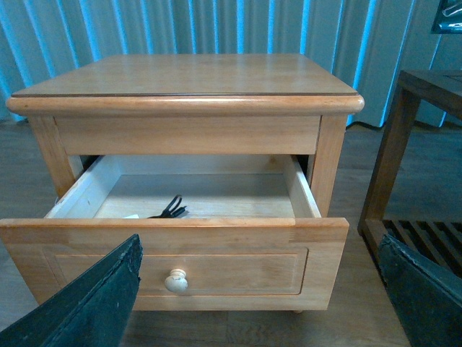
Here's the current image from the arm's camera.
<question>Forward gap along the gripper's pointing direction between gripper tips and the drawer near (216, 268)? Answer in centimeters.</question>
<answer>Close to 15.6 cm.</answer>
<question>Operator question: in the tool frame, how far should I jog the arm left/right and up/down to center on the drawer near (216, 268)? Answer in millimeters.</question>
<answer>Move 25 mm left and 185 mm down.</answer>
